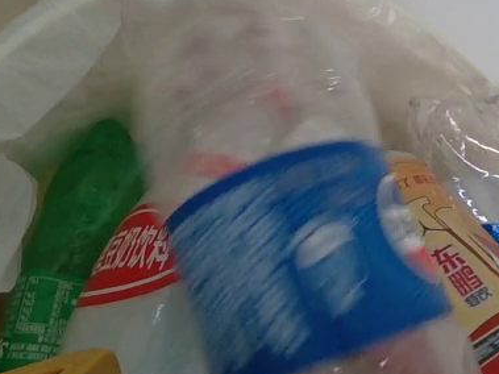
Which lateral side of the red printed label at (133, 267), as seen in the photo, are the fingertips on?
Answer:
right
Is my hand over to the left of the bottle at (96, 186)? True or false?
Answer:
false
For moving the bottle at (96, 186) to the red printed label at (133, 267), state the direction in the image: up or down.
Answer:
down
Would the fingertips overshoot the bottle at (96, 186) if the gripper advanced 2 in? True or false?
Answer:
false
